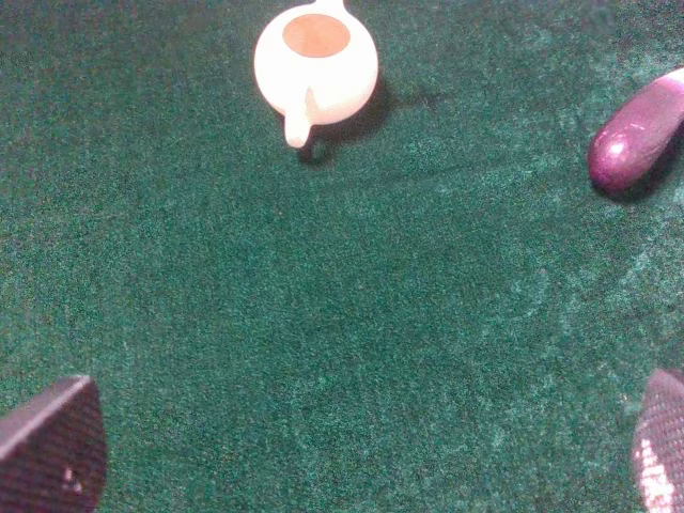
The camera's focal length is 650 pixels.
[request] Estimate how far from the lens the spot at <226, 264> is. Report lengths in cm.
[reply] approx. 42.0 cm
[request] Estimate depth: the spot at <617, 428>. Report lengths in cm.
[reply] approx. 37.8 cm
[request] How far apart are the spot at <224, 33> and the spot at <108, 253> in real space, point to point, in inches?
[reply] approx. 8.7 in
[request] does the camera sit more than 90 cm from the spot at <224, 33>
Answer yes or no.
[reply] no
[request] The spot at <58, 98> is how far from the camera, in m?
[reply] approx. 0.487 m
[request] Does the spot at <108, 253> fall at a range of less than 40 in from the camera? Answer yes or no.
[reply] yes
